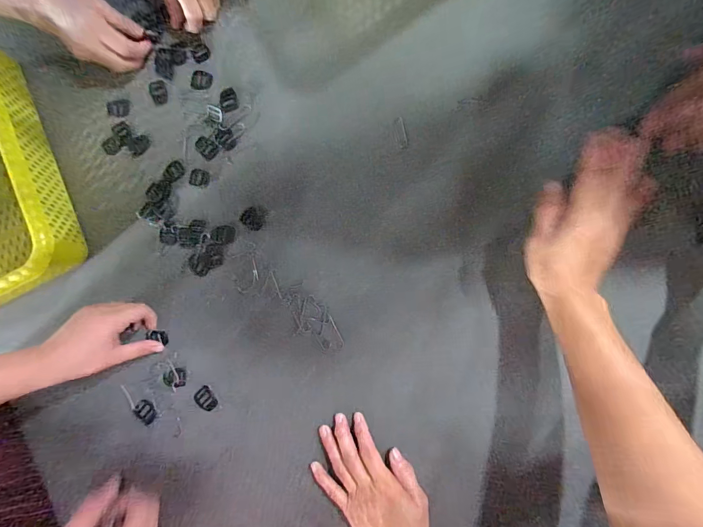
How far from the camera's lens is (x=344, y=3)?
456mm

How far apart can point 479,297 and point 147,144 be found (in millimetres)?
460

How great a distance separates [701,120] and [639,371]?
24.4 centimetres

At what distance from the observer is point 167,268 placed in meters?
0.465

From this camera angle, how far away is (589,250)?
0.328 metres

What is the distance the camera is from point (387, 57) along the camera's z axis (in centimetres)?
44.3

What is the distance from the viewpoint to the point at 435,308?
423 mm

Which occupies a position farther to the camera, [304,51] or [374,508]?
[304,51]

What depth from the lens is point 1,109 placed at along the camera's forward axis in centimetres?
43.2

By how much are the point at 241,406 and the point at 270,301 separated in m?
0.132

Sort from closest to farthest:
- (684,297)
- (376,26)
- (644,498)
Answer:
(644,498), (684,297), (376,26)

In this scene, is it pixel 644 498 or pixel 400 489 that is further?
pixel 400 489

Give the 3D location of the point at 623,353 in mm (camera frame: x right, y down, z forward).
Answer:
(227, 75, 308)

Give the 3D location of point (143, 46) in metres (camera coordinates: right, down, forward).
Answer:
(-0.269, -0.281, 0.478)

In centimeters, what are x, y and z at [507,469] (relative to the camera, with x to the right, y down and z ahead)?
(17.1, 22.6, 40.5)

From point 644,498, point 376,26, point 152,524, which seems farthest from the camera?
point 376,26

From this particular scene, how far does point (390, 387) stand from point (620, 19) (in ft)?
1.489

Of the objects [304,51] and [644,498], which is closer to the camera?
[644,498]

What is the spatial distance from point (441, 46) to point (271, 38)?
0.212 metres

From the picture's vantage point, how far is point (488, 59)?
1.372 feet

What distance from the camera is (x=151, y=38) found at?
0.483m

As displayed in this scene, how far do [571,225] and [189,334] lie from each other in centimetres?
43.9

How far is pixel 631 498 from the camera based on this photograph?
0.854ft
